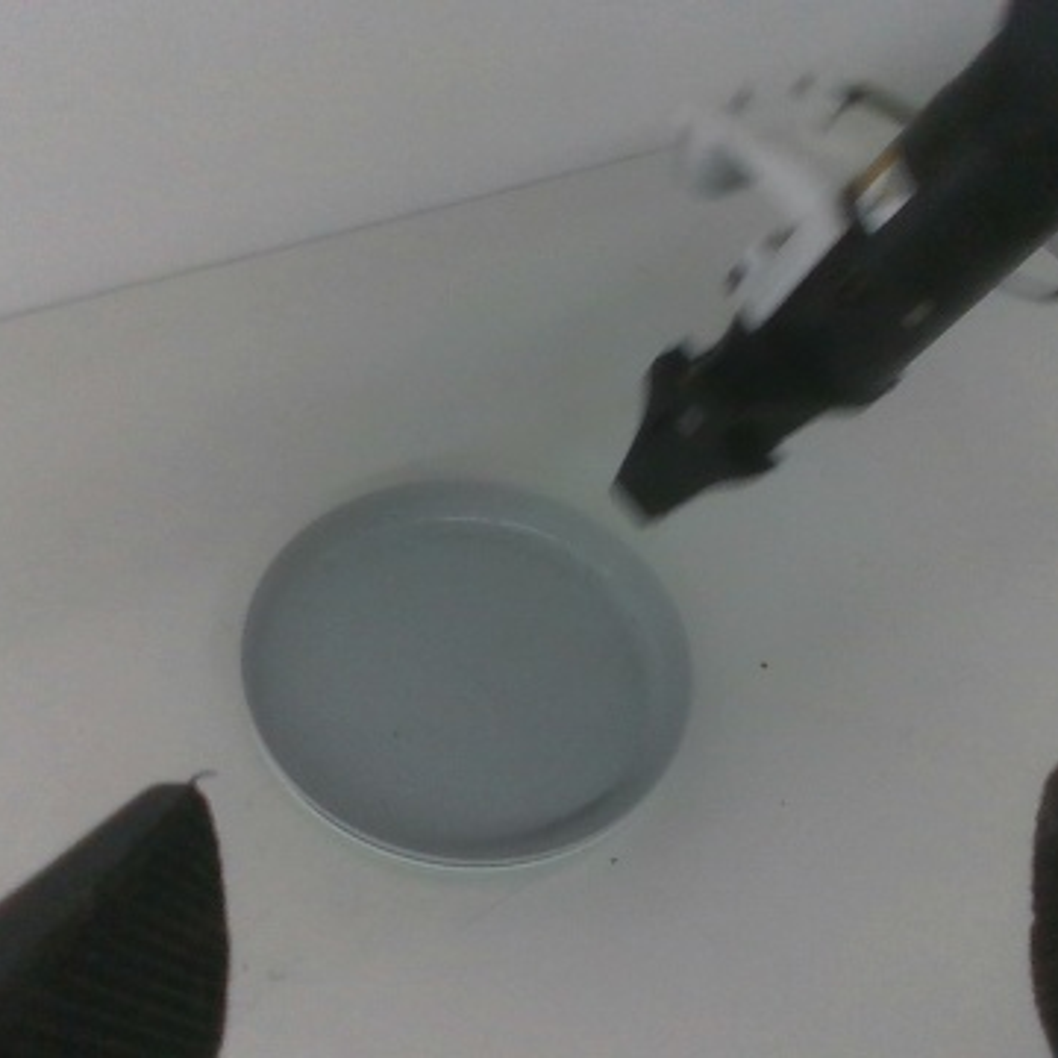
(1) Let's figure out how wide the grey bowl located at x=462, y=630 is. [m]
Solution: My estimate is 0.190 metres.
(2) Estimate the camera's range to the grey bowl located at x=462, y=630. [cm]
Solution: That's 59.7 centimetres.
